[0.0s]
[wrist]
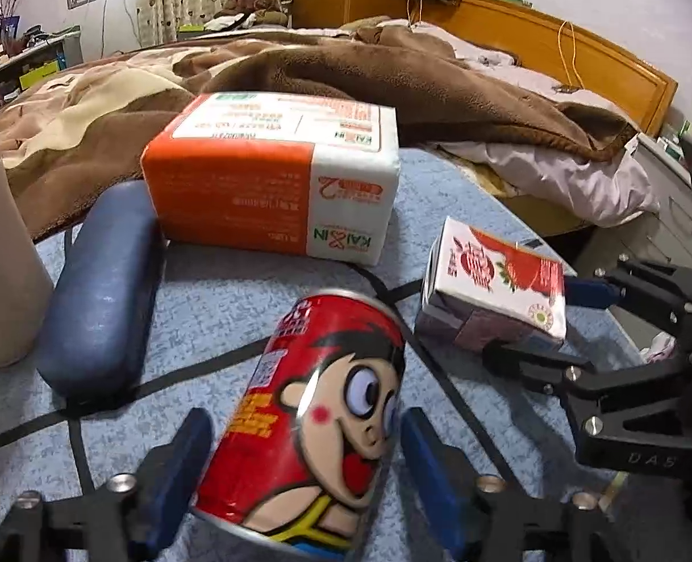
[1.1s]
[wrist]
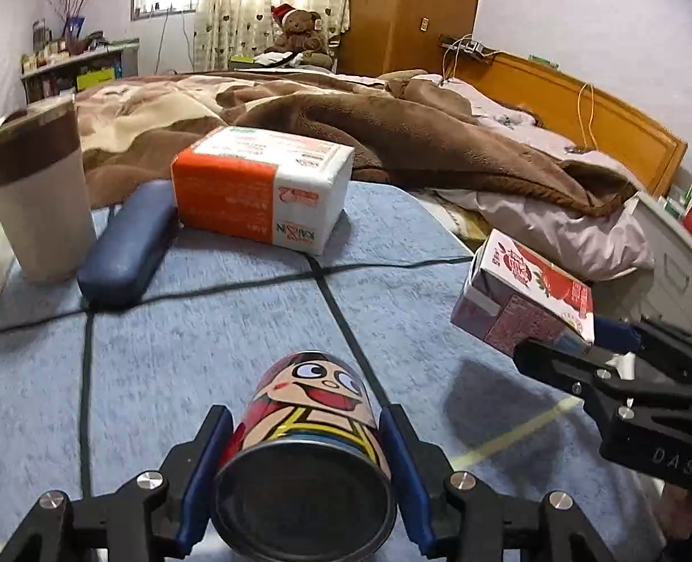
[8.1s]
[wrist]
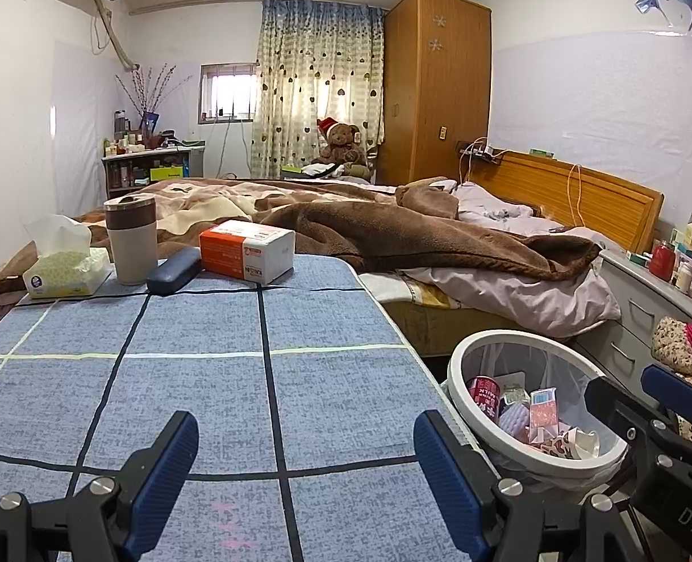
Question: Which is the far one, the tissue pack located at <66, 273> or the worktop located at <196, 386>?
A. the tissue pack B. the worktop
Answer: A. the tissue pack

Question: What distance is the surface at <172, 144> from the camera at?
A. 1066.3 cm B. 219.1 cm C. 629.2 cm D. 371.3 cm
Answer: B. 219.1 cm

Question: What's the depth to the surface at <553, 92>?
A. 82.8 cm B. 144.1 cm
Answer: B. 144.1 cm

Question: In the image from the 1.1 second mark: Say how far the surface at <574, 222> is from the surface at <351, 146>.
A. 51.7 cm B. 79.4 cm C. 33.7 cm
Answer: A. 51.7 cm

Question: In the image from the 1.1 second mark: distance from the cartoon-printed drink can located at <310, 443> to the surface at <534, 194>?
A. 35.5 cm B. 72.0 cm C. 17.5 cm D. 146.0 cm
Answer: B. 72.0 cm

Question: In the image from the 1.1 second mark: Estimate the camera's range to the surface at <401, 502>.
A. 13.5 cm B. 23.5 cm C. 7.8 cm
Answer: C. 7.8 cm

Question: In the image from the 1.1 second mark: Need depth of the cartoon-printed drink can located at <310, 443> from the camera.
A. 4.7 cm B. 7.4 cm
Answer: B. 7.4 cm

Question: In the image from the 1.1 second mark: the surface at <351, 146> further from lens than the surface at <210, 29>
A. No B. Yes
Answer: A. No

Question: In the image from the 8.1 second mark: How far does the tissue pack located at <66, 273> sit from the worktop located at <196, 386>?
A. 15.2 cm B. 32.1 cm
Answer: B. 32.1 cm

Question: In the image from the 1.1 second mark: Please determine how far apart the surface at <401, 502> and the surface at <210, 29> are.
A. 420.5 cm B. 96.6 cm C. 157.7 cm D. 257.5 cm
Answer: D. 257.5 cm

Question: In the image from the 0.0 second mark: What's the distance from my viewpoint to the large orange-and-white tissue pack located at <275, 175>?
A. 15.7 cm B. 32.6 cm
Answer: A. 15.7 cm

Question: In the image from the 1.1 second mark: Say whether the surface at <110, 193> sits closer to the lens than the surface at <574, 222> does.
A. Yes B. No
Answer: A. Yes

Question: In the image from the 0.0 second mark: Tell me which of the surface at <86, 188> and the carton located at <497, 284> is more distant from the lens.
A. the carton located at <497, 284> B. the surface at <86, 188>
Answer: B. the surface at <86, 188>

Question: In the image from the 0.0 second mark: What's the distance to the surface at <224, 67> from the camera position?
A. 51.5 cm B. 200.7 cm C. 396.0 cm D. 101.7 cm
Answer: A. 51.5 cm

